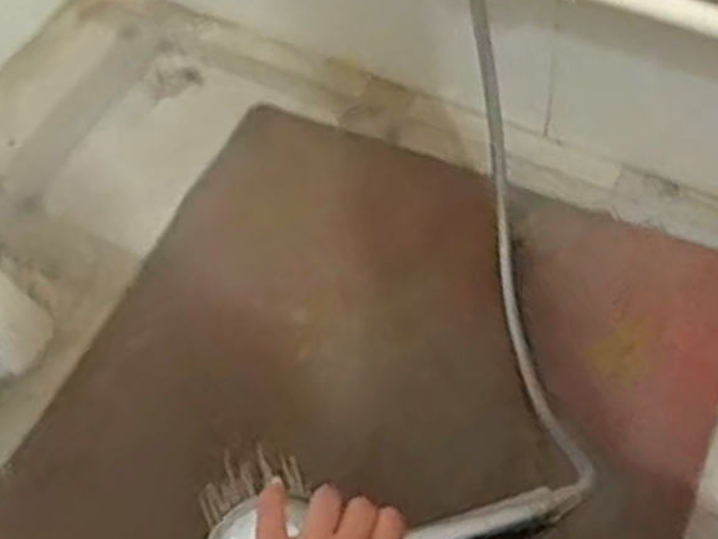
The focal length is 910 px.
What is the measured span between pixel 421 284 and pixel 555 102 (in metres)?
0.251

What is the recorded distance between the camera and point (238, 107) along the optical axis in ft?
3.451

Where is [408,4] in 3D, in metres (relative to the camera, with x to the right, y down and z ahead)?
(0.058, -0.300, 1.009)

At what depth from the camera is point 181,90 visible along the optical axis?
3.478 feet

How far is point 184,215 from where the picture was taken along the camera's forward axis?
0.934 m

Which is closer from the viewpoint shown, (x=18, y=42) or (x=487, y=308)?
(x=487, y=308)

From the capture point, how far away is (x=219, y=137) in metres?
1.037

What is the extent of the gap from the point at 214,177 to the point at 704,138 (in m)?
0.514

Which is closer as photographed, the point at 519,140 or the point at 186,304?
the point at 186,304

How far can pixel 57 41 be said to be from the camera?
1127mm

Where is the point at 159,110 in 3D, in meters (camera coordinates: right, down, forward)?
(-0.220, -0.181, 1.047)

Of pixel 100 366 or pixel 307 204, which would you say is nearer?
pixel 100 366

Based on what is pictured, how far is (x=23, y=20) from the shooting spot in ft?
3.627

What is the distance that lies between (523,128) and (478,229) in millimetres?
129

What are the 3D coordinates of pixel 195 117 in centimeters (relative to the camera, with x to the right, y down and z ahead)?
(-18.0, -17.3, 104.5)

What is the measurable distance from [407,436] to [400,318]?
11.4 centimetres

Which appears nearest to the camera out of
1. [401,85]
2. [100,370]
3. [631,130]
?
[100,370]

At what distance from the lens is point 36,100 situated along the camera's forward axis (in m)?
1.094

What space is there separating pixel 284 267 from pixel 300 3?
34.7 centimetres

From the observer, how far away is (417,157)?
3.275ft

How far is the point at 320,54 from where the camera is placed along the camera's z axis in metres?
1.096

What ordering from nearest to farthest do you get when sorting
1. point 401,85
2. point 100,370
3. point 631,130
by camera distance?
point 100,370 < point 631,130 < point 401,85

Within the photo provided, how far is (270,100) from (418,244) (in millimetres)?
263
